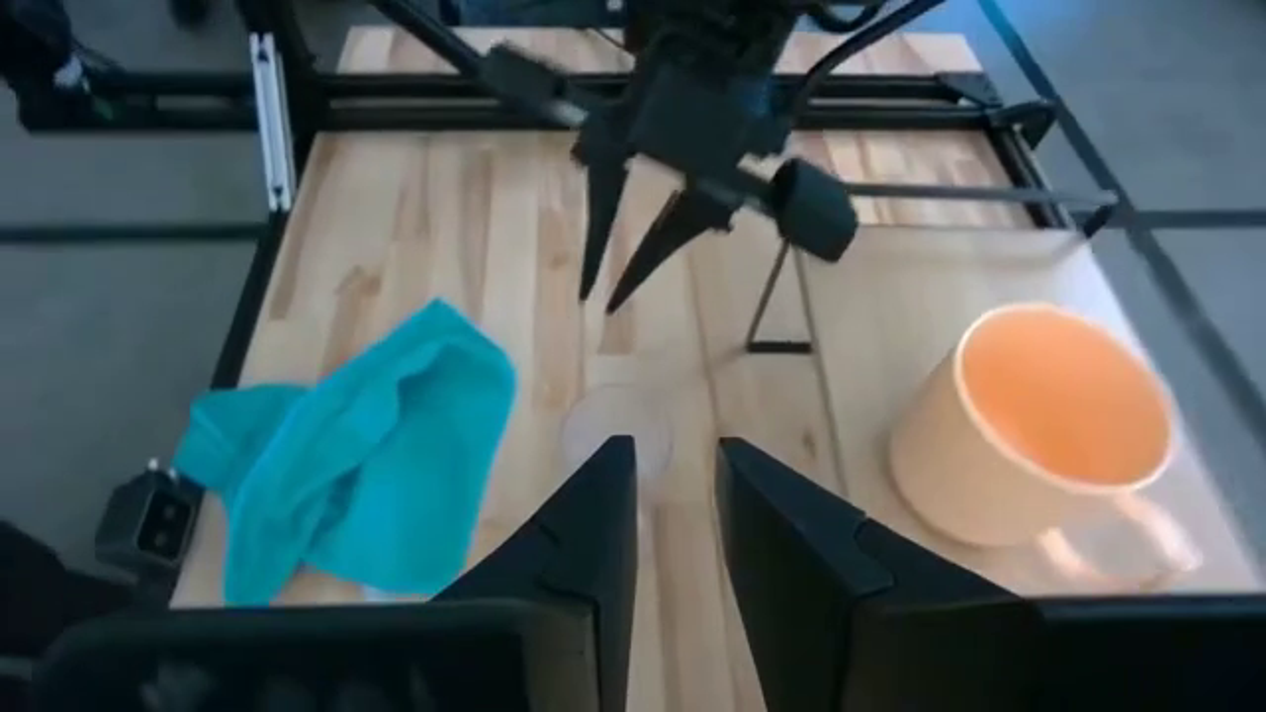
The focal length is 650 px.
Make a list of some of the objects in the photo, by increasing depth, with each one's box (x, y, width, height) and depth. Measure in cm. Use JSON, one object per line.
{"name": "orange mug", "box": [890, 305, 309, 286], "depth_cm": 30.1}
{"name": "beige board", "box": [803, 227, 457, 368], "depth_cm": 39.3}
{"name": "turquoise cloth", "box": [174, 301, 340, 304], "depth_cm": 45.7}
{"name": "beige board", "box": [172, 28, 855, 684], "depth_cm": 60.0}
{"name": "black metal frame", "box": [0, 0, 1145, 388], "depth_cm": 64.7}

